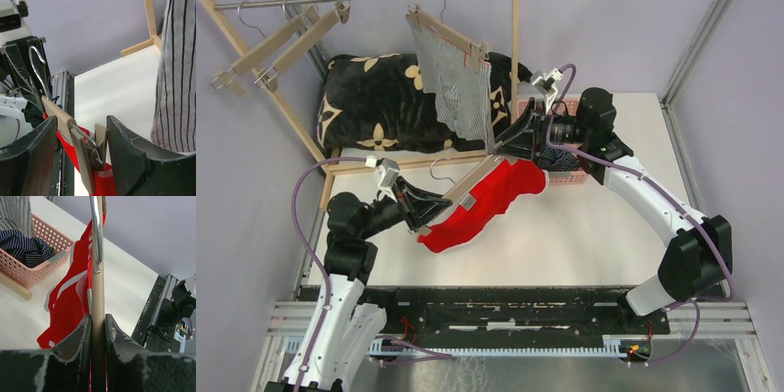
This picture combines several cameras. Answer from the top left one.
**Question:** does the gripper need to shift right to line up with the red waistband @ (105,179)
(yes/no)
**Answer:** yes

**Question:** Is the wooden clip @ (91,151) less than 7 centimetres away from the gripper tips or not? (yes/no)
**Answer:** yes

